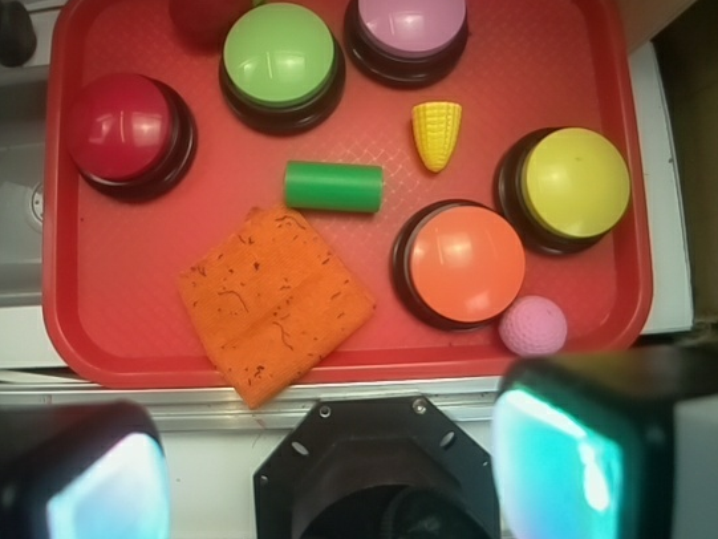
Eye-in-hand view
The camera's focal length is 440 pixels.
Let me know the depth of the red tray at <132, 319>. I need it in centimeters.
About 29.0 cm
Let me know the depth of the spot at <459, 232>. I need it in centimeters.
About 26.8 cm
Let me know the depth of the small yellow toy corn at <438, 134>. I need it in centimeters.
About 28.5 cm
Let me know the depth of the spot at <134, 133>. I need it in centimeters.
About 26.8 cm
